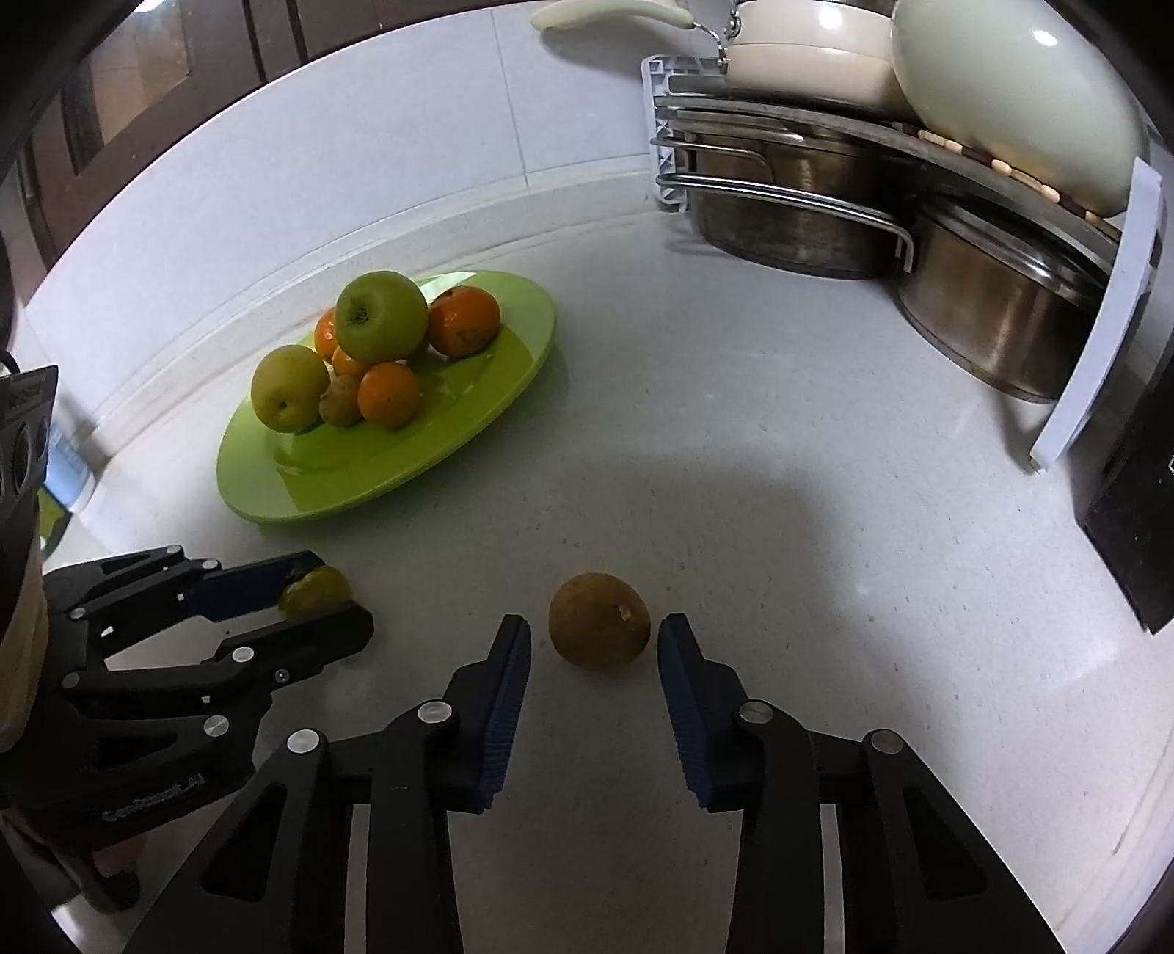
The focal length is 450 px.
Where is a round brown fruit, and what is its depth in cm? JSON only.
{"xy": [601, 627], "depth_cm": 11.4}
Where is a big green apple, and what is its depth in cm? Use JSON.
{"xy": [381, 312], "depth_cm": 18.1}
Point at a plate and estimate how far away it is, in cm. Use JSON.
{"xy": [271, 478], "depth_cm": 18.9}
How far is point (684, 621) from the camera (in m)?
0.11
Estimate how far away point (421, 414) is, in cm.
20.9
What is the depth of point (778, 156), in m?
0.21
